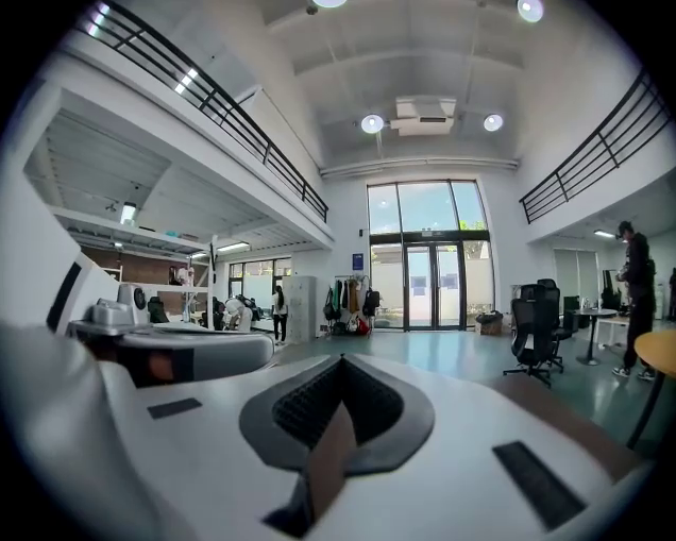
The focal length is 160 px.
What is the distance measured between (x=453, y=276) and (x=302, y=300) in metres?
4.190

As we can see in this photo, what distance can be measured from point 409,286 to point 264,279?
473.5cm

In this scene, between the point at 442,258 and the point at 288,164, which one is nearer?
the point at 288,164

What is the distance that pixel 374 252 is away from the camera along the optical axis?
454.3 cm

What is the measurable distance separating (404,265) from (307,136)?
14.346ft

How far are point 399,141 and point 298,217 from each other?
4222 millimetres

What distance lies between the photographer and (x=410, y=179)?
433.7 cm

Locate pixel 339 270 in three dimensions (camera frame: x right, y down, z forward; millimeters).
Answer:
(45, 1, 4454)

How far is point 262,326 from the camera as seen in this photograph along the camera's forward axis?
4.930 metres

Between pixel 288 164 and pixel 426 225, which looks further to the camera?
pixel 426 225

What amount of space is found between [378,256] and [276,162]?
3444 mm

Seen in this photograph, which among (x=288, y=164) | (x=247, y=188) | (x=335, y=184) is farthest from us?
(x=335, y=184)

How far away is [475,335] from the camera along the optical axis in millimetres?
3061

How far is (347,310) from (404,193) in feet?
12.810

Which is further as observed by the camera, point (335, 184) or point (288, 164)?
point (335, 184)

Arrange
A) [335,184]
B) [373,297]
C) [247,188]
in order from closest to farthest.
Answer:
[247,188] < [373,297] < [335,184]

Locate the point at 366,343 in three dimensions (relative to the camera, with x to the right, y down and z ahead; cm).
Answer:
(62.2, 163.5, 332.4)

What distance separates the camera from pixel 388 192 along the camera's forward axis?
4605 millimetres

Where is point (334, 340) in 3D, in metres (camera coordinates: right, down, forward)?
(-0.092, 1.645, 3.547)

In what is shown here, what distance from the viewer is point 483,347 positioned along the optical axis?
93.27 inches

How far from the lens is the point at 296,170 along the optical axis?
3065mm

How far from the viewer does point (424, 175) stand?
4.095m

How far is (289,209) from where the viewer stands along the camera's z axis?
2.658 metres
